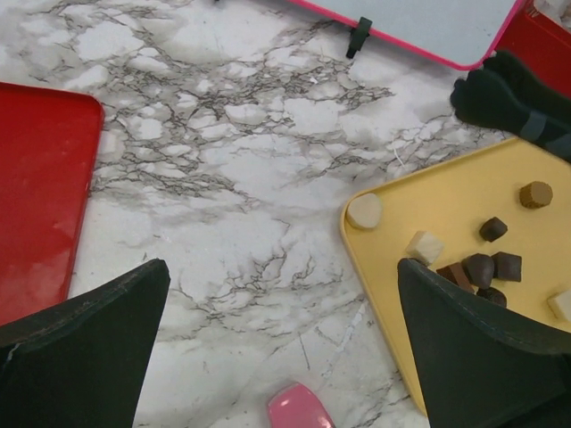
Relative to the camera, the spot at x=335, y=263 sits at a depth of fourteen inches.
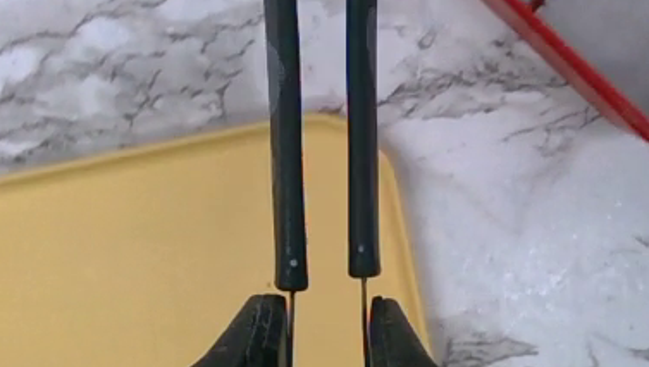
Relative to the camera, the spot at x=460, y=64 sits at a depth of twelve inches.
